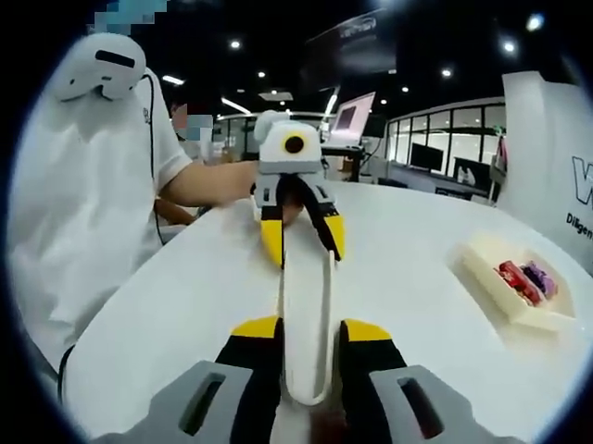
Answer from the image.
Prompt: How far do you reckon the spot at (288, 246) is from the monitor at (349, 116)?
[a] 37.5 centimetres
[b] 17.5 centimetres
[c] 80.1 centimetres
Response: [c]

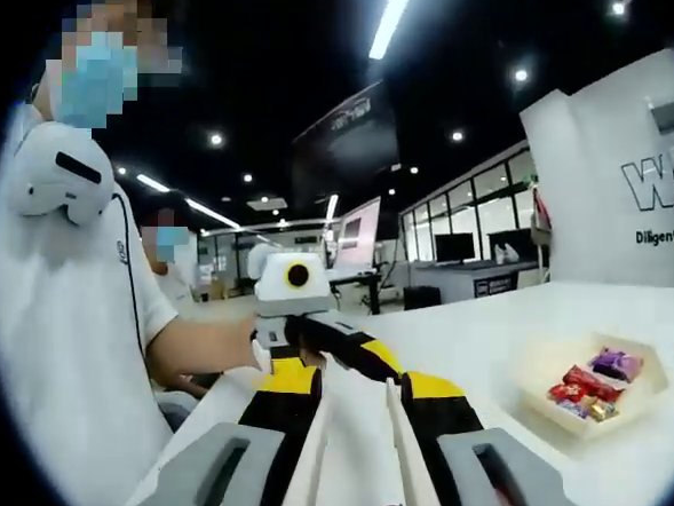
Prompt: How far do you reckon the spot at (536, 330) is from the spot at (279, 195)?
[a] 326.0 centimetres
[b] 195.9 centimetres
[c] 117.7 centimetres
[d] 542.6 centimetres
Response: [d]

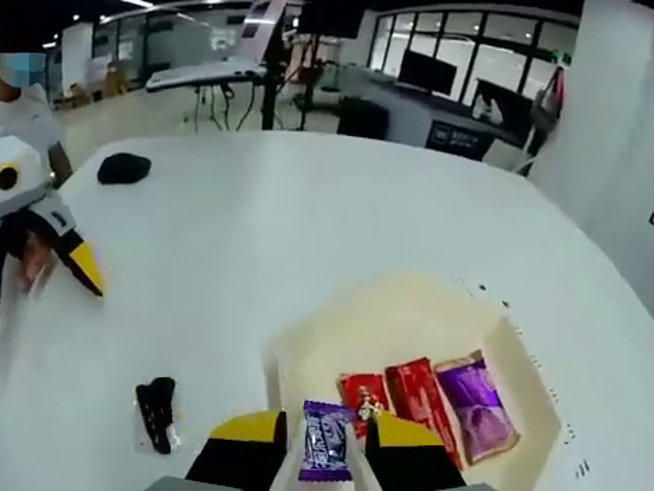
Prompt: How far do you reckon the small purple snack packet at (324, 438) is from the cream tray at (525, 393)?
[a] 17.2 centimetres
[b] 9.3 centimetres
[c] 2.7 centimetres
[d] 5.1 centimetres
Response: [a]

